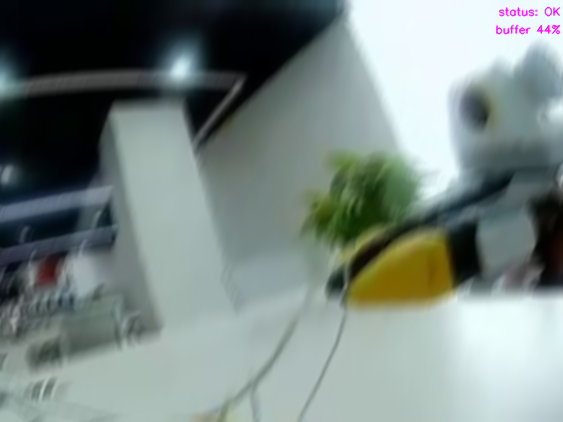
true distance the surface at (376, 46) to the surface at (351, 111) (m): 0.52
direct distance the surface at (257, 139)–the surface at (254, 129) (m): 0.10
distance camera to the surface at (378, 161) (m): 0.90
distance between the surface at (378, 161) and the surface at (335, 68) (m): 1.93
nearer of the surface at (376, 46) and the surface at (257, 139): surface at (376, 46)
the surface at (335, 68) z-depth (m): 2.57
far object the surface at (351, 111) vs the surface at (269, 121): surface at (269, 121)
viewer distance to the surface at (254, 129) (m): 3.37
